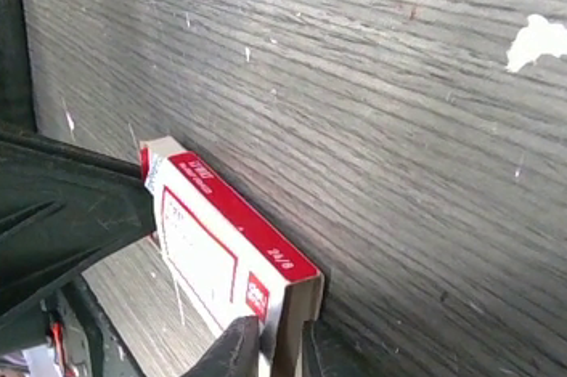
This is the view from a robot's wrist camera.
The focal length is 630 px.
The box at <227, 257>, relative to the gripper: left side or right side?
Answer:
Left.
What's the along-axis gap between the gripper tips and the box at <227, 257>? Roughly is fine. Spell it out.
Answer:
Twenty millimetres.
